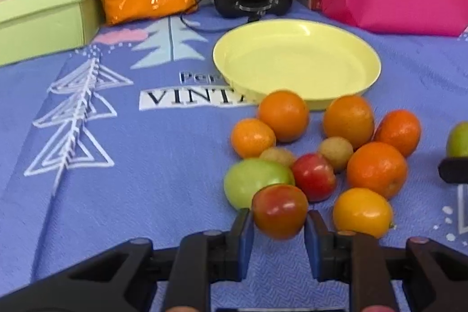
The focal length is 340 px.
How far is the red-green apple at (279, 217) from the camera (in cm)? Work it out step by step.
True size ≈ 2.6 cm
Edges: (279, 184), (279, 240)
Size in pixels = 240 - 184 = 56 px
Distance from the camera = focal length * true size / size in pixels = 340 * 2.6 / 56 = 15.8 cm
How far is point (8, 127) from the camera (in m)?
0.250
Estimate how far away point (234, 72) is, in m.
0.348
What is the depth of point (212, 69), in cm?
36.0
